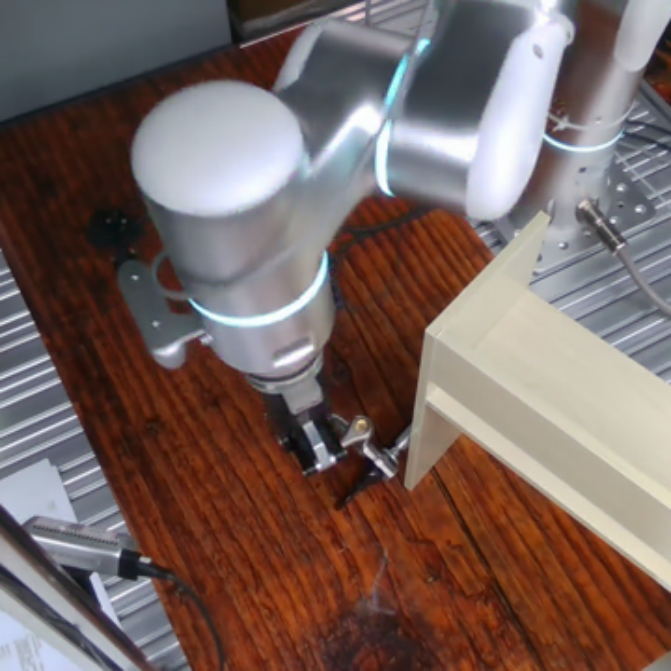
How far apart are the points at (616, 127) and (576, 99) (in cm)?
8.4
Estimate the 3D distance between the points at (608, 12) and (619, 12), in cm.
1.3
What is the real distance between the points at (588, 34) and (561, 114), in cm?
12.0
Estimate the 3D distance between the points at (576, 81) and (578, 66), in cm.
2.0
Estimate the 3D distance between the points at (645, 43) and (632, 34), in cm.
4.1
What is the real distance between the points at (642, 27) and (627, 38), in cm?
2.2
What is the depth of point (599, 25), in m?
0.944
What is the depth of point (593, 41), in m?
0.970
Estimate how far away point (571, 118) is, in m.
1.067
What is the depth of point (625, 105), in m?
1.060
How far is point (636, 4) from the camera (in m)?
0.897
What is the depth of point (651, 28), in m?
0.936
